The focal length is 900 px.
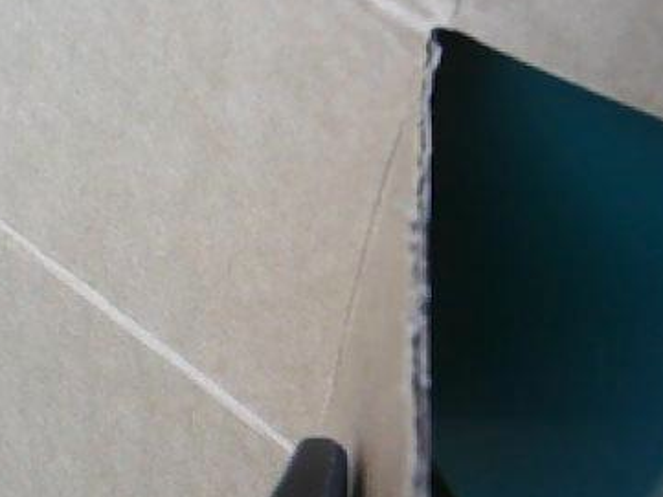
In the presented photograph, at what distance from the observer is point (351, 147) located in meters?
0.162

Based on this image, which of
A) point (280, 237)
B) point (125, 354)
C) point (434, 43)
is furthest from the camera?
point (125, 354)

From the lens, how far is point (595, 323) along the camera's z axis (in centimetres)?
14.8

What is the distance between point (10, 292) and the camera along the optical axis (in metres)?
0.257

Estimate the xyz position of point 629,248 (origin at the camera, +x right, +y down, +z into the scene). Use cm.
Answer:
(4.5, 0.0, 13.8)

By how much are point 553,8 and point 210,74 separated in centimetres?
7.2

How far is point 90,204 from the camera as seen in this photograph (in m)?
0.217

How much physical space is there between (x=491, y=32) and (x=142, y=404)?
0.147 metres

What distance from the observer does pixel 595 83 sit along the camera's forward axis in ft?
0.426

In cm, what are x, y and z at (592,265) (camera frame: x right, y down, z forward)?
(4.1, 0.3, 14.3)

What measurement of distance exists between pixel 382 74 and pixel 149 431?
0.132m

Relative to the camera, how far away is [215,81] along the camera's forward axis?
0.175 metres

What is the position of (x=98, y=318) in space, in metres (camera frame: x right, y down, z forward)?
(-0.060, 0.018, 0.235)

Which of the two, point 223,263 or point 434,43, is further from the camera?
point 223,263

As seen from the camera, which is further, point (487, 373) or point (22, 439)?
point (22, 439)

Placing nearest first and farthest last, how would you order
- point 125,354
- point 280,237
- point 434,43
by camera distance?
1. point 434,43
2. point 280,237
3. point 125,354

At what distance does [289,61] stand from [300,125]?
1.2 cm

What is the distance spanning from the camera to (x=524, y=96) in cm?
13.8

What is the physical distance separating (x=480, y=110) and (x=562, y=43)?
18 mm

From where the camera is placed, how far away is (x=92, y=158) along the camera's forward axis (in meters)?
0.209

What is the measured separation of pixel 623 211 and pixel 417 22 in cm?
4.3

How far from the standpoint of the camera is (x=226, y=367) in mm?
211
